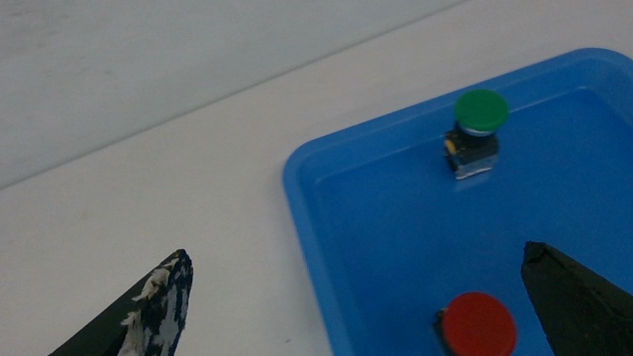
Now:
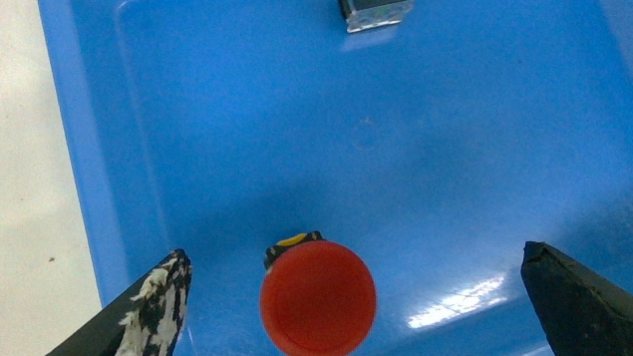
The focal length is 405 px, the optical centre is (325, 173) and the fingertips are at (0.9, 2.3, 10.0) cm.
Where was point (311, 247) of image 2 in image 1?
[468, 295]
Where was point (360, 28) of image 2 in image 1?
[465, 175]
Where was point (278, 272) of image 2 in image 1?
[451, 309]
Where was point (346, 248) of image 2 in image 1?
[490, 297]
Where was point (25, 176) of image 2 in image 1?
[270, 284]
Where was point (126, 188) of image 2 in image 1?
[338, 285]
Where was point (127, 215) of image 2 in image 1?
[341, 302]
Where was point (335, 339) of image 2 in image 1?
[494, 347]
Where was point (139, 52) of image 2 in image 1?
[329, 207]
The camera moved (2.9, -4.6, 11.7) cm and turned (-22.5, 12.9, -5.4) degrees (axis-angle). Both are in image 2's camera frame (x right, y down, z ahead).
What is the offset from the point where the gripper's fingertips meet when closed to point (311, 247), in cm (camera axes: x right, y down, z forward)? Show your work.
Same point in image 1: (468, 295)
Lens distortion: small
With the camera's turn undone = (468, 295) rotated by (22.5, -12.9, 5.4) degrees = (363, 138)
Parallax in y = 138 - 247 = -109 px
Pixels from centre = 138 - 173 = -35 px
Depth = (focal length * move down - pixels from centre * move ahead) / parallax = (405 * (-4.6) - (-35) * 11.7) / (-109) = (-1863 - (-409.5)) / (-109) = -1453.5 / (-109) = 13.3 cm
Right of the camera = (x - centre x) * depth / focal length = (311 - 325) * 13.3 / 405 = -0.5 cm
Down from the camera = (y - centre y) * depth / focal length = (247 - 173) * 13.3 / 405 = 2.4 cm
From the fingertips = (right, down, depth) - fingertips = (-0.5, 2.4, 13.3) - (0.9, 2.3, 10.0) = (-1.4, 0.1, 3.3) cm
Between the fingers? no
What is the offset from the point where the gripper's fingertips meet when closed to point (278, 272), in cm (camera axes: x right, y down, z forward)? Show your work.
Same point in image 1: (451, 309)
Lens distortion: small
With the camera's turn undone = (451, 309) rotated by (22.5, -12.9, 5.4) degrees = (346, 149)
Parallax in y = 149 - 272 = -123 px
Pixels from centre = 149 - 173 = -24 px
Depth = (focal length * move down - pixels from centre * move ahead) / parallax = (405 * (-4.6) - (-24) * 11.7) / (-123) = (-1863 - (-280.8)) / (-123) = -1582.2 / (-123) = 12.9 cm
Right of the camera = (x - centre x) * depth / focal length = (278 - 325) * 12.9 / 405 = -1.5 cm
Down from the camera = (y - centre y) * depth / focal length = (272 - 173) * 12.9 / 405 = 3.2 cm
From the fingertips = (right, down, depth) - fingertips = (-1.5, 3.2, 12.9) - (0.9, 2.3, 10.0) = (-2.4, 0.9, 2.9) cm
Between the fingers? no
